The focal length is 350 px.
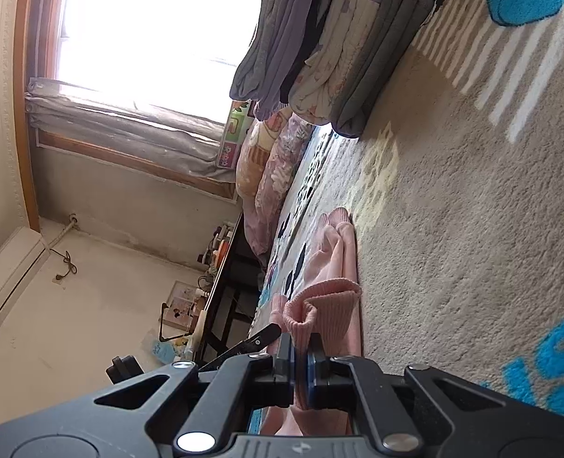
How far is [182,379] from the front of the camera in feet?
0.254

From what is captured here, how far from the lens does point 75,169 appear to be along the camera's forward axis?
223.9 centimetres

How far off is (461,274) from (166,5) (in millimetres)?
1969

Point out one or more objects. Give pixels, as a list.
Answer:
- window [153, 23]

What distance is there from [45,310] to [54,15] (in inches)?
77.23

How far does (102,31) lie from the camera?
1618 millimetres

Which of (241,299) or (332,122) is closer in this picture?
(332,122)

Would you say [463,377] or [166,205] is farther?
[166,205]

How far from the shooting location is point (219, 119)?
6.166ft

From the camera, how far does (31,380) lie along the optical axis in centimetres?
160.2

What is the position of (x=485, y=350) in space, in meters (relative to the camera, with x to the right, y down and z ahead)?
(0.075, 0.044, 0.108)

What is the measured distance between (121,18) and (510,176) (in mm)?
2123

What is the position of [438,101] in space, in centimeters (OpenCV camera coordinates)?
(11.5, -9.8, 23.1)

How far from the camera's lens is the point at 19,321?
6.046 ft

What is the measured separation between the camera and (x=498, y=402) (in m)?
0.059

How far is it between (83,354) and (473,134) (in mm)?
2345

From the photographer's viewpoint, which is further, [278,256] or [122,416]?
[278,256]

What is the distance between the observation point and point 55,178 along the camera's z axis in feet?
7.560
